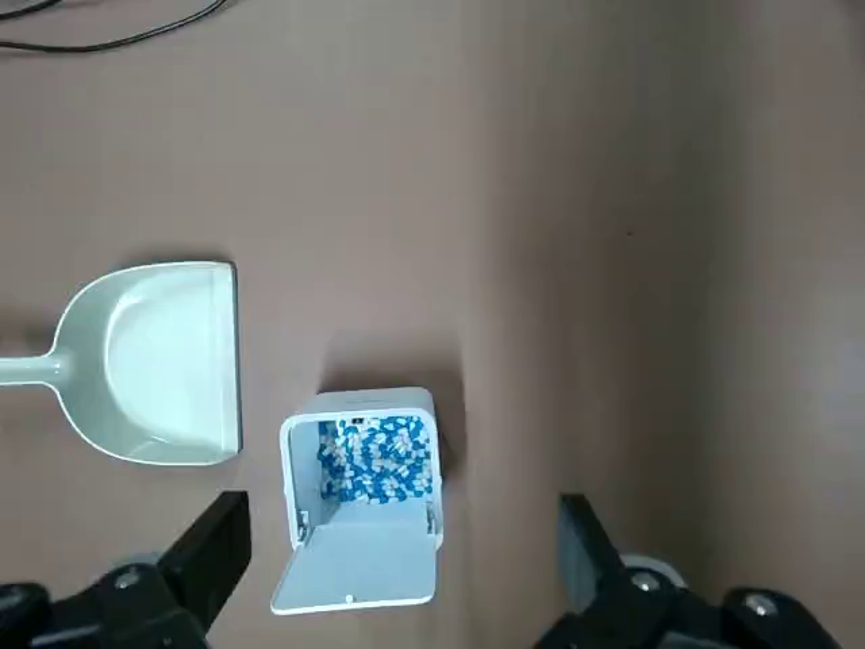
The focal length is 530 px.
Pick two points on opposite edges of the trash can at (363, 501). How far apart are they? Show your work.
Actual size ≈ 14.9 cm
Endpoints: (285, 501), (441, 501)
Size in pixels = 441 - 285 = 156 px
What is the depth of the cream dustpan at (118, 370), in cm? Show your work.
Actual size ≈ 21.6 cm
Endpoints: (115, 272), (122, 459)
Size in pixels = sqrt((122 - 115)^2 + (459 - 272)^2) = 187 px
Depth = focal length * actual size / size in pixels = 530 * 21.6 / 187 = 61.2 cm
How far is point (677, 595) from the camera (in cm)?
9.2
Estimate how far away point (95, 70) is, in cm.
57.1
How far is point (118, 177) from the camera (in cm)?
58.4
